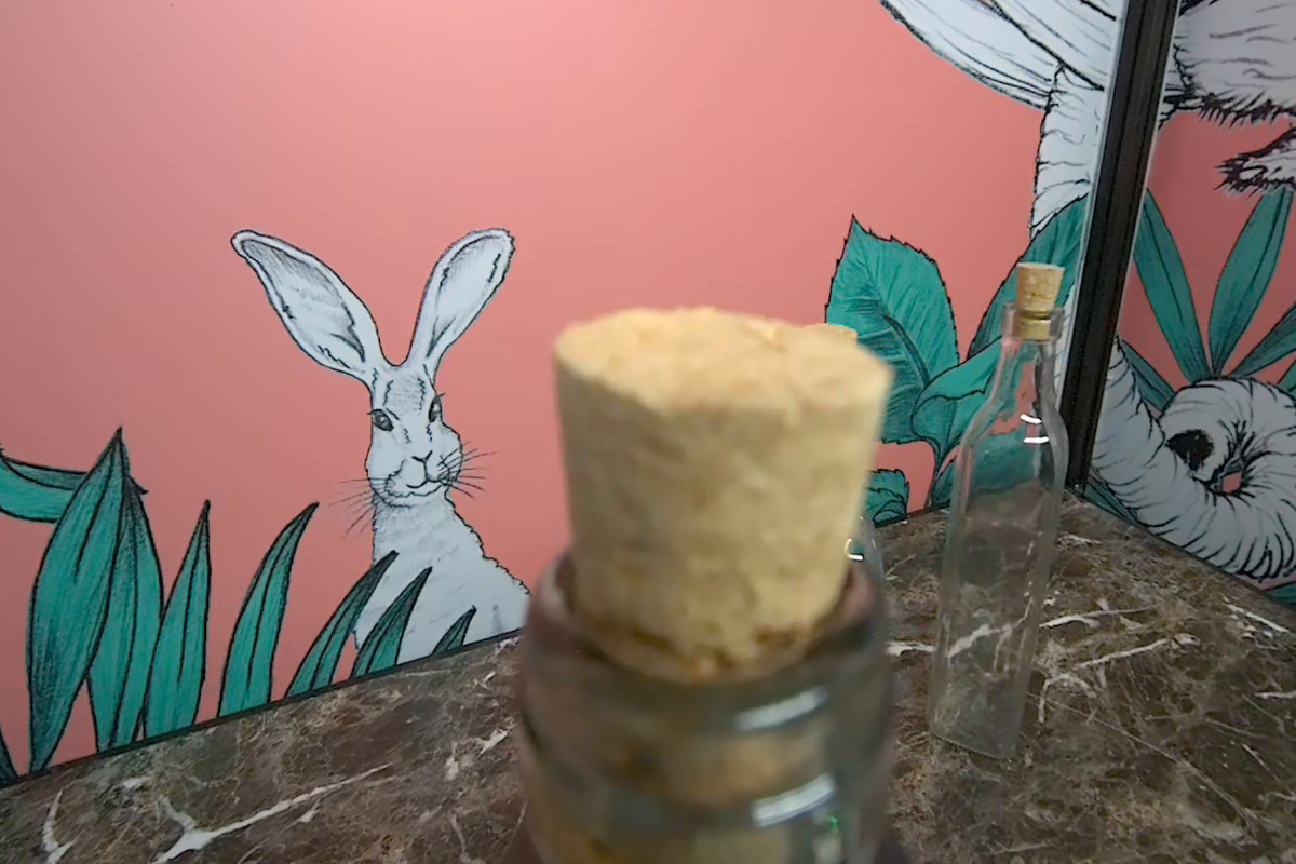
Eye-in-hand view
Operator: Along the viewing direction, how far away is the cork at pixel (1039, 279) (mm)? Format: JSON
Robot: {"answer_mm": 373}
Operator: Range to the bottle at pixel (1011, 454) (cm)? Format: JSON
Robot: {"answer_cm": 38.5}
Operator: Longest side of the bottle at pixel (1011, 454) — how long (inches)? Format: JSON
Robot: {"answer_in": 10.8}
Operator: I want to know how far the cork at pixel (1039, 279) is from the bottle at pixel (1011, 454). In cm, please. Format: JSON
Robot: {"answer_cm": 8.7}
